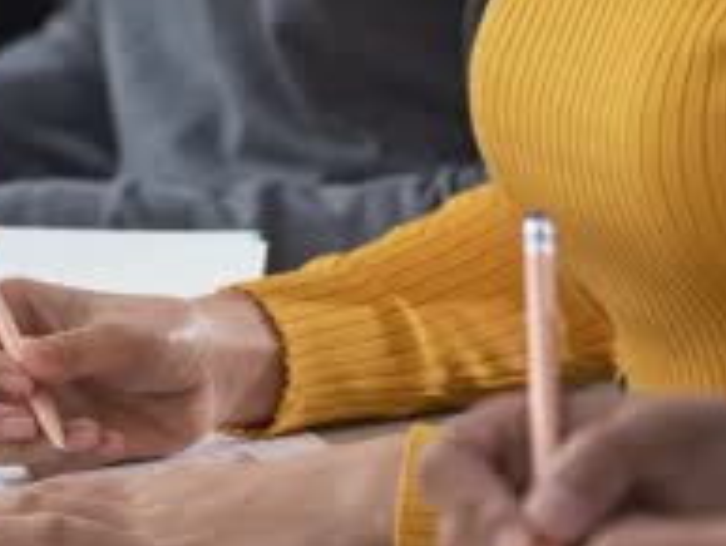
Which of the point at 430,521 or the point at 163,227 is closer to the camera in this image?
the point at 430,521

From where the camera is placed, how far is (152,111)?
2347 mm

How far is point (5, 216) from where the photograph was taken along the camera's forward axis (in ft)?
7.33

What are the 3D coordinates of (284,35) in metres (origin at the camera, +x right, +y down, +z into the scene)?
(-0.04, -0.13, 2.14)

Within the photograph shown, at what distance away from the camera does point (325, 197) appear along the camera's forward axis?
2.10m

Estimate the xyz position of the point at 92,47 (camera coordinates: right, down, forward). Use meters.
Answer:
(-0.18, -0.15, 2.56)

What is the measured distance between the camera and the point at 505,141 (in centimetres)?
176

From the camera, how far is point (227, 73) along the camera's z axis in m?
2.22

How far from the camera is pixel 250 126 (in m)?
2.22

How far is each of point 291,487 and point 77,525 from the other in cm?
9

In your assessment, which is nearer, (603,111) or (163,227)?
(603,111)

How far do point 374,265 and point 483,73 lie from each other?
0.18 m

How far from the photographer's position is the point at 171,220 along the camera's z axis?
7.13ft

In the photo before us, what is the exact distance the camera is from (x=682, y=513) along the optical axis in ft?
4.07

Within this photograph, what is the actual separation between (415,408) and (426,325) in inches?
1.8

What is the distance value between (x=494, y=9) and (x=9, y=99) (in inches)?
31.0

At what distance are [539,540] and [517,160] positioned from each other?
570 millimetres

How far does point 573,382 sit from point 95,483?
378 millimetres

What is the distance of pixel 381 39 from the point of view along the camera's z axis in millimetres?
2125

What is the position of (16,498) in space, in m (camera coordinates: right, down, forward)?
(-0.14, 0.09, 1.58)
